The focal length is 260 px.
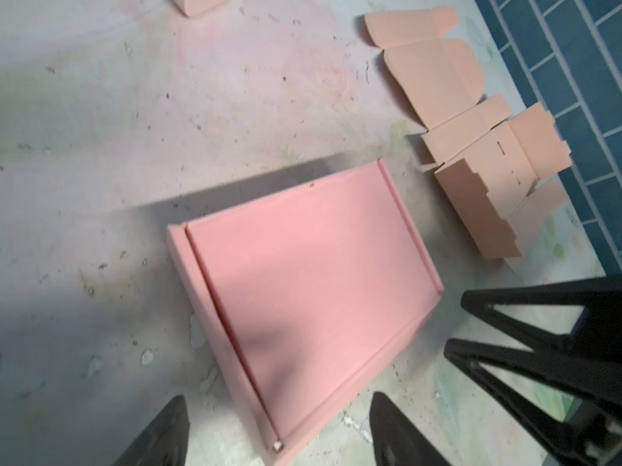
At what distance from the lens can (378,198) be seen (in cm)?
19.0

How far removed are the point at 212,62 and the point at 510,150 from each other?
0.427 meters

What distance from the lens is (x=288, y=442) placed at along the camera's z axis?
0.354 ft

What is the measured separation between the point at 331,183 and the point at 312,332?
0.086 meters

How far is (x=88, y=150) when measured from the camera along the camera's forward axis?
137 mm

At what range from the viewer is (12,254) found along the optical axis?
10.6 centimetres

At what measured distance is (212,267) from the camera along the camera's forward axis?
112mm

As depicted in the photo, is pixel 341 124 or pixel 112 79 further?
pixel 341 124

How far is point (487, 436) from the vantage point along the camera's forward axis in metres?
0.242

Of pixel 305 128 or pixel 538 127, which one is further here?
pixel 538 127

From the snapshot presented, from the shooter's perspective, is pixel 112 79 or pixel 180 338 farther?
pixel 112 79

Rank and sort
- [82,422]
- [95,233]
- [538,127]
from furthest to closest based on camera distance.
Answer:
[538,127]
[95,233]
[82,422]

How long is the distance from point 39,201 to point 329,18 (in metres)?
0.304

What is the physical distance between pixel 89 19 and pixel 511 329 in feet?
1.122

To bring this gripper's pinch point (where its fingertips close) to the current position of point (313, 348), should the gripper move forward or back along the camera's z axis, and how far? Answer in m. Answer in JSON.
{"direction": "forward", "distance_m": 0.039}

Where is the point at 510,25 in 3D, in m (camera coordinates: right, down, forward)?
(0.370, -0.366, 0.587)

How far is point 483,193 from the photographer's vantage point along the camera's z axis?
10.29 inches

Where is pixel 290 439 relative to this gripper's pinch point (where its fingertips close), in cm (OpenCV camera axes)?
(0.4, 2.7, 2.0)

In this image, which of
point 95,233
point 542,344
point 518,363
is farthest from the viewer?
point 542,344

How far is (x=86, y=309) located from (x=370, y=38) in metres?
0.363

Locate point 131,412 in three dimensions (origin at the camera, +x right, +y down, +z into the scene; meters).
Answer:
(-0.089, 0.083, 0.113)

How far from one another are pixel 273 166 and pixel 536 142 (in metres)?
0.429

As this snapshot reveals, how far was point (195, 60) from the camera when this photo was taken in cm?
19.3

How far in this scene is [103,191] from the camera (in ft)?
0.443

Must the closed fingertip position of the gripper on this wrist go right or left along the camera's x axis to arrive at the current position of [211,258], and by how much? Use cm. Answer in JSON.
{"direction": "left", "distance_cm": 3.3}

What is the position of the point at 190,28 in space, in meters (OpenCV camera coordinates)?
(-0.092, -0.143, 0.198)

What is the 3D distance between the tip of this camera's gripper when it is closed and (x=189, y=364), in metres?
0.070
